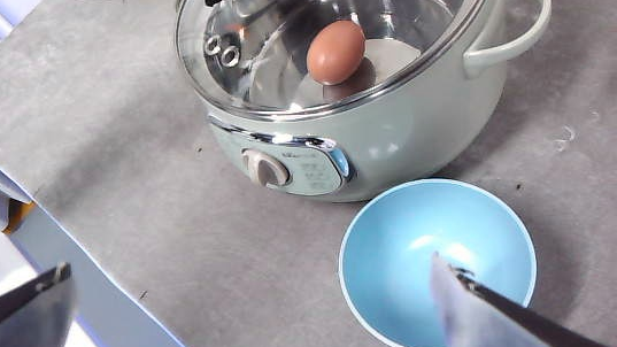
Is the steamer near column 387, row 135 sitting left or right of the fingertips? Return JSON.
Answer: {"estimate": "right"}
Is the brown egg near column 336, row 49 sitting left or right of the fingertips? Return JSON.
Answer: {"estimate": "right"}
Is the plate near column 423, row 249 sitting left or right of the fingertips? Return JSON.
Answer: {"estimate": "right"}
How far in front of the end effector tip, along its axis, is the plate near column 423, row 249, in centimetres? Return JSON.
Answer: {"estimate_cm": 22.4}
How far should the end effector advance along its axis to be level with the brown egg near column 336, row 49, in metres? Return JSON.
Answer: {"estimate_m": 0.311}
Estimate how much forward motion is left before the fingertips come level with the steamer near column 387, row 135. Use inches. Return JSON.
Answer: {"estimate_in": 8.5}
